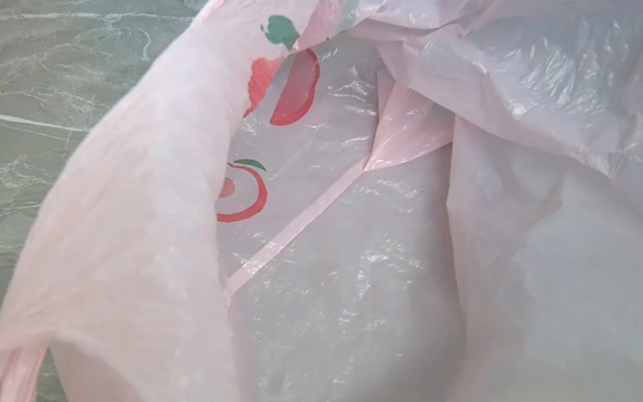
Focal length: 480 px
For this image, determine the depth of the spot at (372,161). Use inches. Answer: 13.9 in
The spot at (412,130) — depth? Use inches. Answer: 14.0 in
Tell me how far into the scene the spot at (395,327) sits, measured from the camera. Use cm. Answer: 30.4 cm
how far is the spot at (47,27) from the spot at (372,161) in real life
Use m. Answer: 0.333 m
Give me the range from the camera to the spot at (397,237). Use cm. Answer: 33.3 cm
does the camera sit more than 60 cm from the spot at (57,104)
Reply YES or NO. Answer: NO
